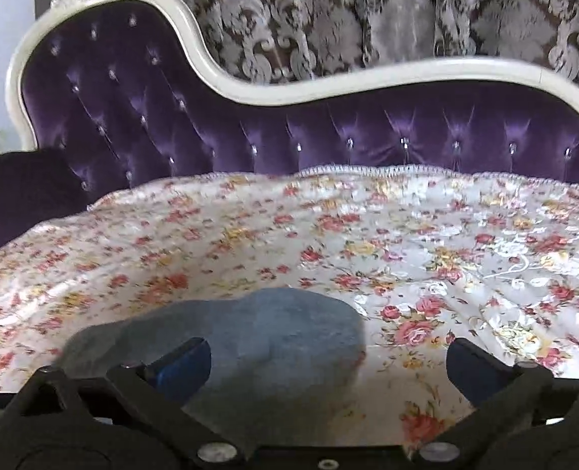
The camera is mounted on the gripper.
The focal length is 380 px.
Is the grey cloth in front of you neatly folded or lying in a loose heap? The grey cloth is lying in a loose, rumpled heap.
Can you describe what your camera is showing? I see a bed with a floral cover and a tufted purple headboard with a cream frame, a rumpled grey cloth lying on the bed, and dark gripper parts along the bottom edge.
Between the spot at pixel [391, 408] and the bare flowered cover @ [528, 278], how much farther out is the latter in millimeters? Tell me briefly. The gap is 98 millimeters.
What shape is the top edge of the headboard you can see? Its top edge is a wavy, sweeping curve.
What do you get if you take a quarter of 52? It comes to 13.
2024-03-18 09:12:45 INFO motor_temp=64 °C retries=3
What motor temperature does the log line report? The log line reports a motor temperature of 64 °C.
